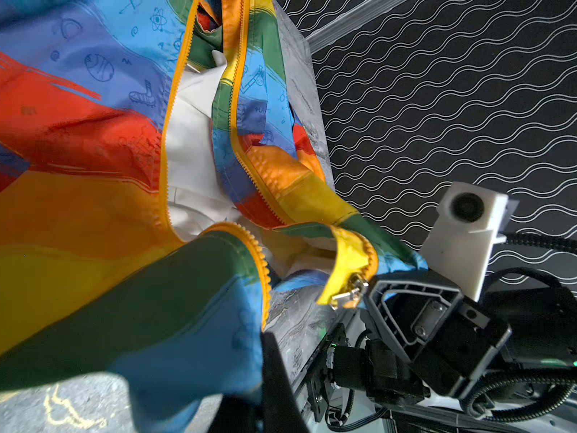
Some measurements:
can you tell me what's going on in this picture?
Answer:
a robot gripper on the right is at the edge of a colorful fabric item with an orange zipper, in front of a black backdrop with white wavy lines.
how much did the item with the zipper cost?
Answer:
i can't tell what it cost from a photo.
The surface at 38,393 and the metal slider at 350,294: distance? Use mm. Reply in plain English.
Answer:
roughly 196 millimetres
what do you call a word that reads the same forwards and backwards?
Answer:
it's called a palindrome.
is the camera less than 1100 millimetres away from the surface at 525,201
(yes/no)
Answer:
Yes.
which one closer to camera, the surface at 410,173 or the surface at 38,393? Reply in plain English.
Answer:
That's the surface at 38,393.
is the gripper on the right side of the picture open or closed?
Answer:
it looks closed on the edge of the fabric.
